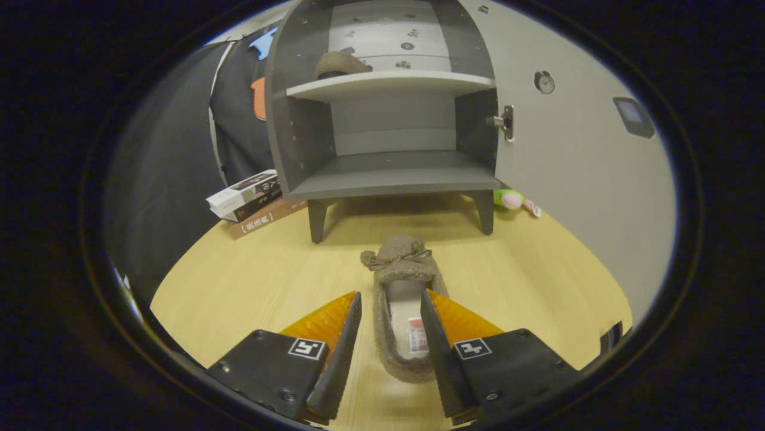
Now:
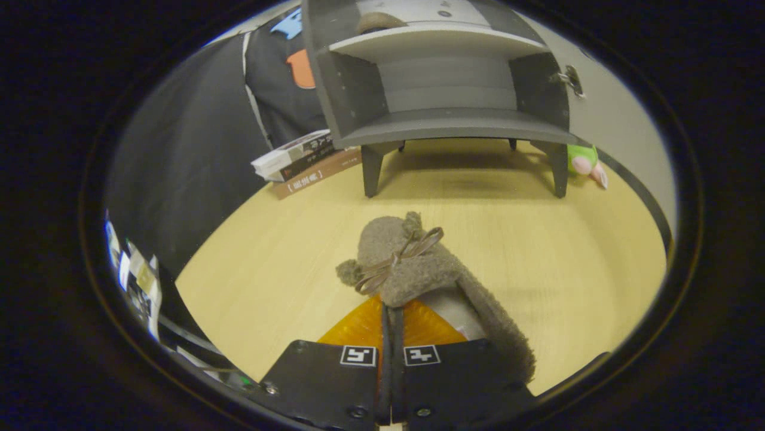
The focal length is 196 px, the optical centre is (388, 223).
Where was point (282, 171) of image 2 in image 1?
[235, 212]
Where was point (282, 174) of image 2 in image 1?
[236, 215]
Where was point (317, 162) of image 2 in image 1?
[268, 204]
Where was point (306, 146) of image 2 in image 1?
[258, 188]
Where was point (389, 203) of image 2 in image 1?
[333, 249]
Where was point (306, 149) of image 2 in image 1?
[258, 191]
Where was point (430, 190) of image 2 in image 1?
[369, 236]
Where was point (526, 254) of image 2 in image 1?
[454, 289]
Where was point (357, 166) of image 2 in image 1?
[305, 210]
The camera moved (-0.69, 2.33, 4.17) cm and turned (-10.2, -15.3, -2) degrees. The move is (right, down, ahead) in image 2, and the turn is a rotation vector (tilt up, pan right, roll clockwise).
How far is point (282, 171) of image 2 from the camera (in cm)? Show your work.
In image 1: (235, 212)
Lens distortion: too large to triangulate
Estimated depth ~ 38.5 cm
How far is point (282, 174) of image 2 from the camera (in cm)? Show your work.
In image 1: (236, 215)
Lens distortion: too large to triangulate
Estimated depth ~ 38.8 cm
